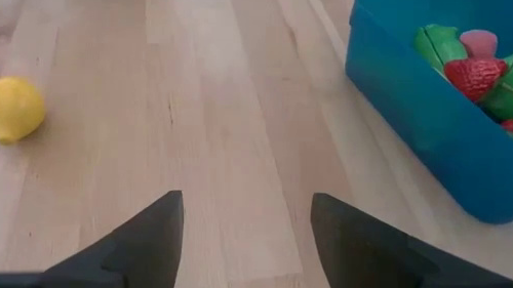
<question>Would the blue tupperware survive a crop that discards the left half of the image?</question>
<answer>yes</answer>
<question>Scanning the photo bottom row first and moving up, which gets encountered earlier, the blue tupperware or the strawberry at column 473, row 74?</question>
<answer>the blue tupperware</answer>
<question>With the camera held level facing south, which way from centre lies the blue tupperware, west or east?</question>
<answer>west</answer>
